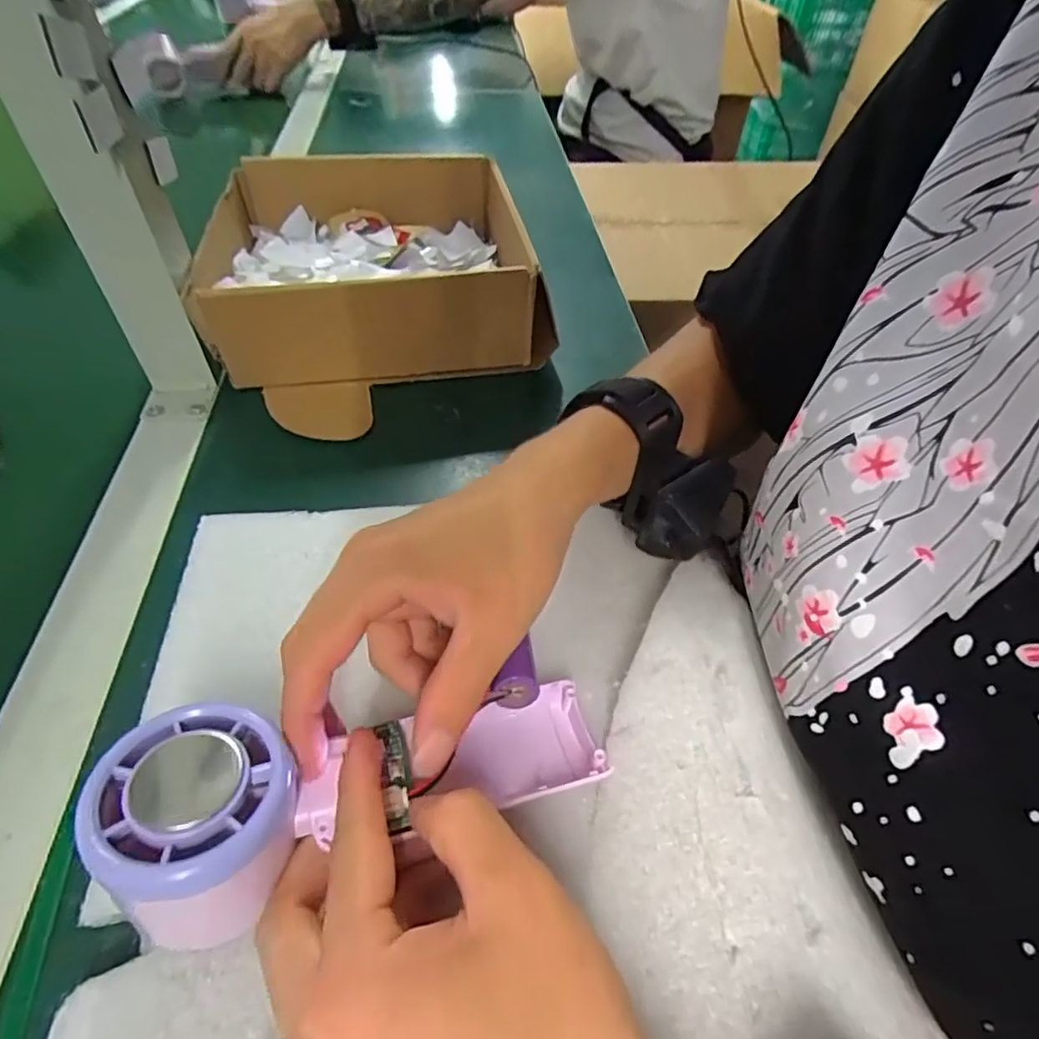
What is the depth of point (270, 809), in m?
0.19
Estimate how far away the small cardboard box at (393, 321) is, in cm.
44.6
